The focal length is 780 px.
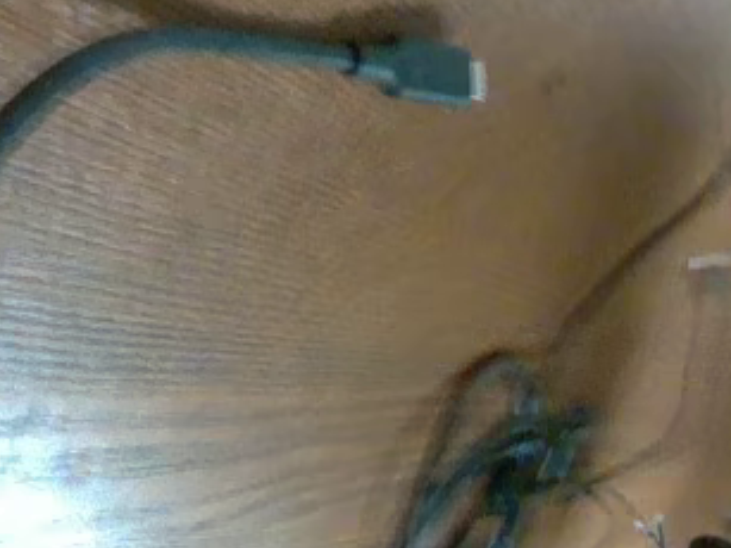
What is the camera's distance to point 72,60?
10.2cm

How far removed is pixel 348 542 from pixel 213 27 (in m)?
0.16

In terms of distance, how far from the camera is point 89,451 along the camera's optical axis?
13.1 cm

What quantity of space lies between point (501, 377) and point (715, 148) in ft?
0.60

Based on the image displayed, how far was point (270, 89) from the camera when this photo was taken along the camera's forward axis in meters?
0.13

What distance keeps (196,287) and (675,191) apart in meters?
0.27

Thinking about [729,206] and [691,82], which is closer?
[691,82]

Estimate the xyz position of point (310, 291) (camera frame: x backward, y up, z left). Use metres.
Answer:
(-0.164, -0.004, 0.012)

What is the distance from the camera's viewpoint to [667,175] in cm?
33.3

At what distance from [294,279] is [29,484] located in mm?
63

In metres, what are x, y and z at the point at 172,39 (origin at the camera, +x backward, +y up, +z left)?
(-0.114, 0.035, 0.029)

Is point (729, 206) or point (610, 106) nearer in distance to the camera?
point (610, 106)

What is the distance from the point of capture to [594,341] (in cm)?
34.2

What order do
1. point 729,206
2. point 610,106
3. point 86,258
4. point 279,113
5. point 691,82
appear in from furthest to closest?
point 729,206, point 691,82, point 610,106, point 279,113, point 86,258

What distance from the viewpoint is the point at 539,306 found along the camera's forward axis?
0.27 meters

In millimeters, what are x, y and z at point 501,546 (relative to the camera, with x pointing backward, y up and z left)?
(-339, -120, -59)

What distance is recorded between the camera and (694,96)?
32.1cm

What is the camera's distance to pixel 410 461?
0.779 ft

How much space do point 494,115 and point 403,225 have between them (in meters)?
0.04

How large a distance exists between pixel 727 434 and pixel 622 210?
2.171 feet

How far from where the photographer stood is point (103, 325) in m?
0.12

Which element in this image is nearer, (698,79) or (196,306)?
(196,306)

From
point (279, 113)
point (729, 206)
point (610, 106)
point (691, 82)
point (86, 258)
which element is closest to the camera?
point (86, 258)
